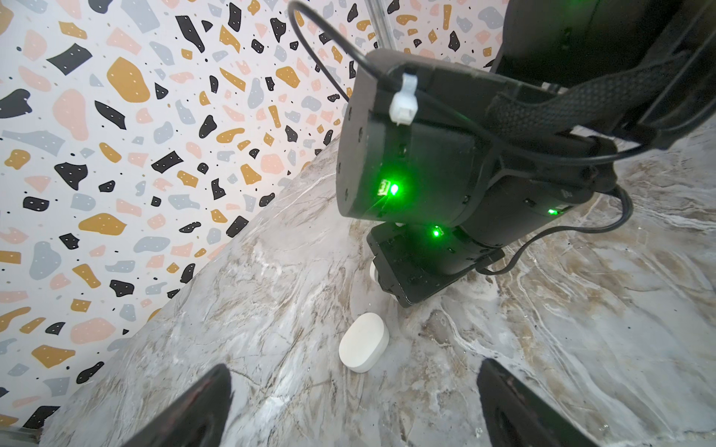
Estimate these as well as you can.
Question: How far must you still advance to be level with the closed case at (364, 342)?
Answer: Estimated 0.128 metres.

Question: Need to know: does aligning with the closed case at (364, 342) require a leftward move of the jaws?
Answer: no

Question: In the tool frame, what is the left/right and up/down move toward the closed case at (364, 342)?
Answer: Move the gripper 0.014 metres to the right and 0.126 metres down.

